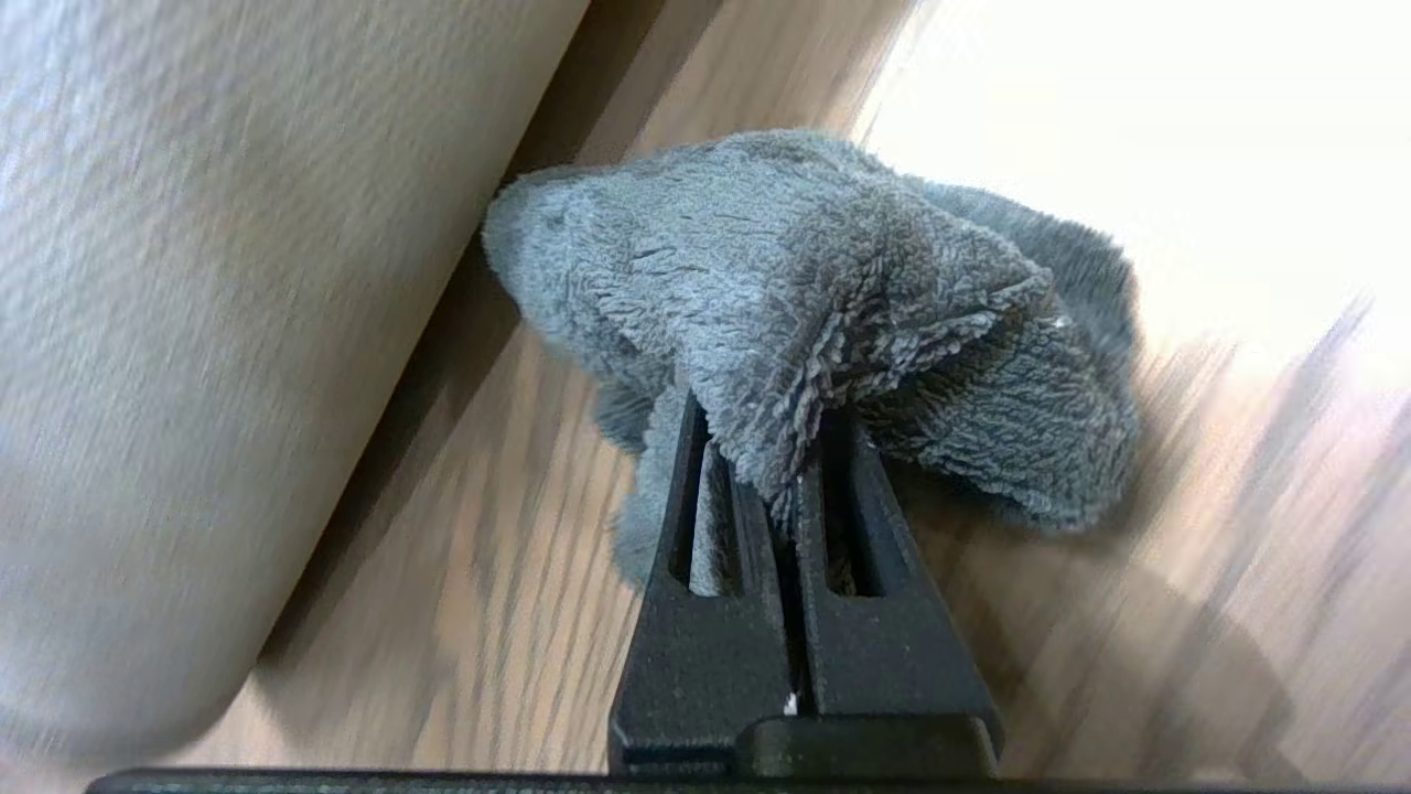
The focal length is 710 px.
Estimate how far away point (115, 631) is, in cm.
22.1
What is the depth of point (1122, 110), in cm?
13.1
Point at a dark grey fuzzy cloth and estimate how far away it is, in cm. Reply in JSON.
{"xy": [904, 310], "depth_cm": 11.1}
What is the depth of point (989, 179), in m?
0.14
